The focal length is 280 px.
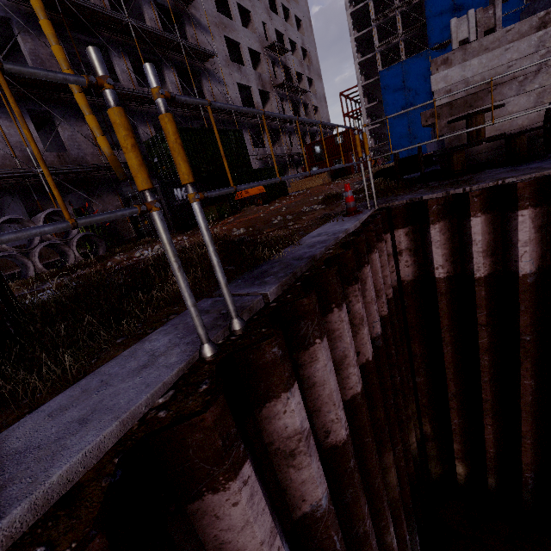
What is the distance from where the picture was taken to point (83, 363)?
1847 mm

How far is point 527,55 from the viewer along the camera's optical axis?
511cm

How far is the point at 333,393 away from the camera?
6.70 ft

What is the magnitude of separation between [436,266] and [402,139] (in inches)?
2307

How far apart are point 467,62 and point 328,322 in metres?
6.61

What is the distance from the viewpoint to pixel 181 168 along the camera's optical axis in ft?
4.64

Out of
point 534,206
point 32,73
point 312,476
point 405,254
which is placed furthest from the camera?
point 405,254

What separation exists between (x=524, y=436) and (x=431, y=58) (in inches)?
2397

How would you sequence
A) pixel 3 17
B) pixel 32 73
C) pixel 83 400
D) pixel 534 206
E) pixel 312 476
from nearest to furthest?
pixel 32 73
pixel 83 400
pixel 312 476
pixel 534 206
pixel 3 17

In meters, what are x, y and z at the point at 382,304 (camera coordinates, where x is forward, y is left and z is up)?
(3.70, -1.44, -0.39)

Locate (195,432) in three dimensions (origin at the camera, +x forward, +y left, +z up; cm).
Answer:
(104, 30, -59)

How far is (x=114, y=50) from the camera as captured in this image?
56.2ft

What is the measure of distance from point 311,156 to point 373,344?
35580mm

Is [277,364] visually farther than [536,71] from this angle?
No

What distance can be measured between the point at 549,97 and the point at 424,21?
58.2 meters

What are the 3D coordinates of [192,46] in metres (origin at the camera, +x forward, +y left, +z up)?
(20.25, 6.11, 16.86)

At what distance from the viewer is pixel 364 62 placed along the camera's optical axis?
53.9 m

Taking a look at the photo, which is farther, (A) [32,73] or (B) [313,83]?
(B) [313,83]

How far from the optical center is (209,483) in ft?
3.60

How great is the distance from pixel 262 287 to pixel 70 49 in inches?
951

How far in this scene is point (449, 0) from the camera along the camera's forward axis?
1679 inches

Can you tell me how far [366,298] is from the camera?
125 inches

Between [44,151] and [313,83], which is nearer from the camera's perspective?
[44,151]
